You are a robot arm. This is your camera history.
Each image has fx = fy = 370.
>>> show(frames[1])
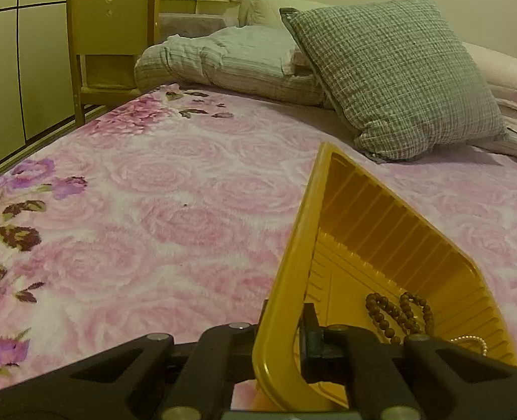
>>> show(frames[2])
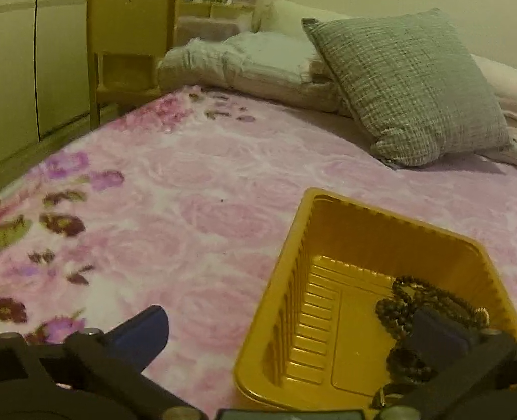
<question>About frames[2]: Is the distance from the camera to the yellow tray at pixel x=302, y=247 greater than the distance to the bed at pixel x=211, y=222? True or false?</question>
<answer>false</answer>
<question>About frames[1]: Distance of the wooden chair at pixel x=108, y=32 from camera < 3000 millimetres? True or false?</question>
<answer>true</answer>
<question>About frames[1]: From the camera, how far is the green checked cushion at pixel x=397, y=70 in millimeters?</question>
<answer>approx. 661 millimetres</answer>
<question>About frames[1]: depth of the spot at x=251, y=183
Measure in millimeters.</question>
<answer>approx. 518 millimetres</answer>
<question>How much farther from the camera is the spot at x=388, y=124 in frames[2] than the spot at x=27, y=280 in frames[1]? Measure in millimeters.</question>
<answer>403 millimetres</answer>
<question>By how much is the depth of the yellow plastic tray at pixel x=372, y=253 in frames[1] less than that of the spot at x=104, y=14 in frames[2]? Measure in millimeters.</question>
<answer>831 millimetres</answer>
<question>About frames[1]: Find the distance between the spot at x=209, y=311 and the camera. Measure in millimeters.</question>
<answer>approx. 302 millimetres</answer>
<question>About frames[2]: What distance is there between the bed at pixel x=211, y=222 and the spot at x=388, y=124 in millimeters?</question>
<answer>approx. 451 millimetres</answer>
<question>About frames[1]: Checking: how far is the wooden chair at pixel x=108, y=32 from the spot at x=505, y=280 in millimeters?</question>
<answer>approx. 1365 millimetres</answer>
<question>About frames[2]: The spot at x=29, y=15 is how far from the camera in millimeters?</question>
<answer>approx. 1211 millimetres</answer>
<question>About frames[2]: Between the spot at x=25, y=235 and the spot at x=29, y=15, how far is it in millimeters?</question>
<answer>approx. 1405 millimetres</answer>
